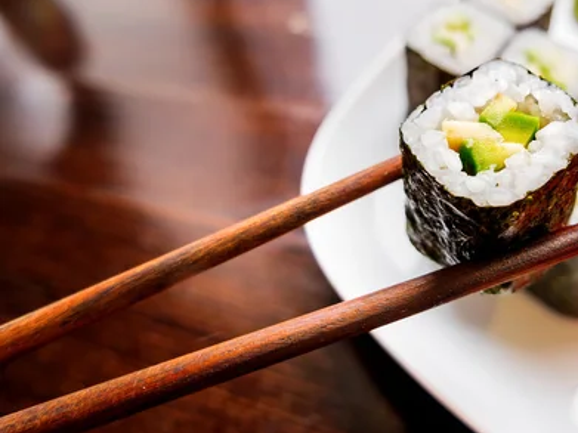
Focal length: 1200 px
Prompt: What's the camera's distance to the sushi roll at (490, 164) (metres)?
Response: roughly 0.185 metres

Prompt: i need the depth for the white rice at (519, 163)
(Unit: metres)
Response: roughly 0.184 metres

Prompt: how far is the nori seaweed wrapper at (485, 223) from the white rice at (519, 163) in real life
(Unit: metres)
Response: roughly 0.011 metres

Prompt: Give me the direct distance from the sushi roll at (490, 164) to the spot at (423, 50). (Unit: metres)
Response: roughly 0.082 metres

